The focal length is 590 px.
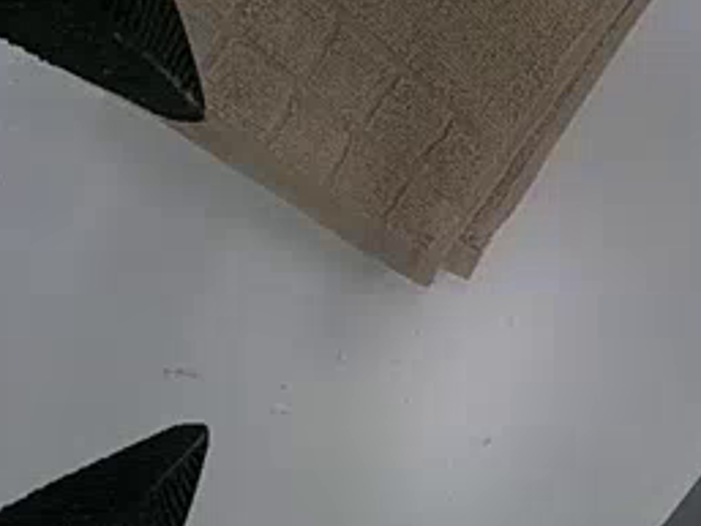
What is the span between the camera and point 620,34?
0.225 metres

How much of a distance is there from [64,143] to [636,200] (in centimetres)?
24.3

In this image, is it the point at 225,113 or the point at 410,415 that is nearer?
the point at 225,113

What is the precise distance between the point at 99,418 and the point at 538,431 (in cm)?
21.5

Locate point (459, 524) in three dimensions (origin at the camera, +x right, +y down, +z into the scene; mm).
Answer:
(62, 149, 329)

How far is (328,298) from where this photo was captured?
0.876 feet

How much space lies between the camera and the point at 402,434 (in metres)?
0.300

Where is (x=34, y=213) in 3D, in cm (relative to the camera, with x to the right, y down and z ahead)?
(-11.5, -1.8, 23.9)

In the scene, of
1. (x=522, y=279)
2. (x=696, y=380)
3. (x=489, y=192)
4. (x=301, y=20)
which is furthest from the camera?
(x=696, y=380)

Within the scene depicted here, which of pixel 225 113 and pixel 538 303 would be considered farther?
pixel 538 303

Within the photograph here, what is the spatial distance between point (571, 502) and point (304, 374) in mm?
187

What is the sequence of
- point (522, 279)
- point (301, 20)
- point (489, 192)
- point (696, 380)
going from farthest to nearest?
point (696, 380) → point (522, 279) → point (489, 192) → point (301, 20)

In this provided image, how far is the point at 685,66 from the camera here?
248 mm

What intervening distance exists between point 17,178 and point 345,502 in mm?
209

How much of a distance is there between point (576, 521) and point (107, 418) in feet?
0.879

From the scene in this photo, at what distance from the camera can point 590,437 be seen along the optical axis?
1.050ft

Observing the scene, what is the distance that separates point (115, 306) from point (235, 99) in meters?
0.099

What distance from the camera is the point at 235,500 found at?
0.299 m

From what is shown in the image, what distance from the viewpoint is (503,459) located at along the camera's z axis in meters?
0.316

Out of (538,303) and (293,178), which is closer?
(293,178)

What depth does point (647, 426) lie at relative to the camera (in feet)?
1.063

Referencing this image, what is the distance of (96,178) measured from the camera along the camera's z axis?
9.31 inches

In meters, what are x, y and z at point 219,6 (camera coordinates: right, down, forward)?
(-0.043, -0.087, 0.211)
